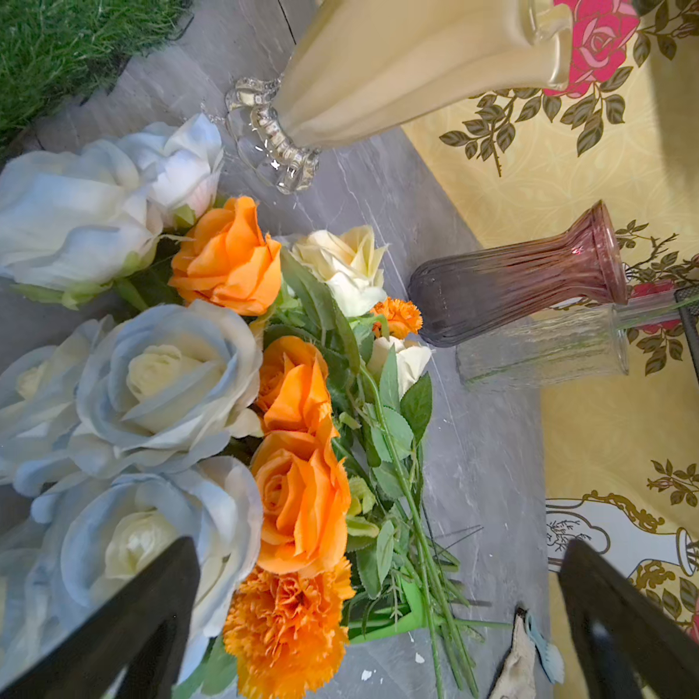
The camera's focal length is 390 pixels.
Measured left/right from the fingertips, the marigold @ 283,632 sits 4.6 cm to the left.
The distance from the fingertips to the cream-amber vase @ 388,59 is 25.1 cm.
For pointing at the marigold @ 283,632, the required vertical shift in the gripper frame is down.
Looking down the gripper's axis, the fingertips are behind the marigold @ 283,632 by 5.2 cm.
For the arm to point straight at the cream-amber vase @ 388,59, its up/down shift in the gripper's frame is 12.3 cm up.
